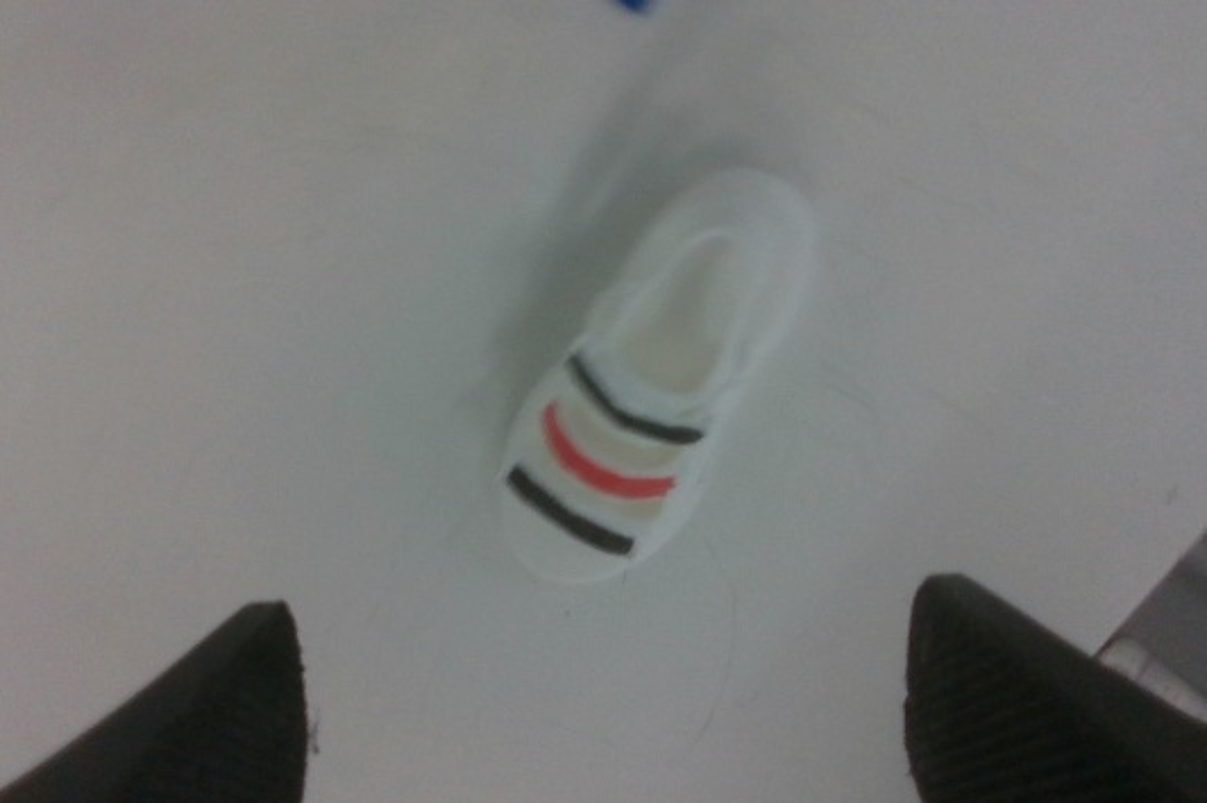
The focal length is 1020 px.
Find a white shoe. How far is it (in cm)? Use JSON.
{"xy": [645, 389], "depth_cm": 26.0}
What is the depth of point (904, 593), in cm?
29.4
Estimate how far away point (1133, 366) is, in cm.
26.7
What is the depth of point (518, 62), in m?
0.29
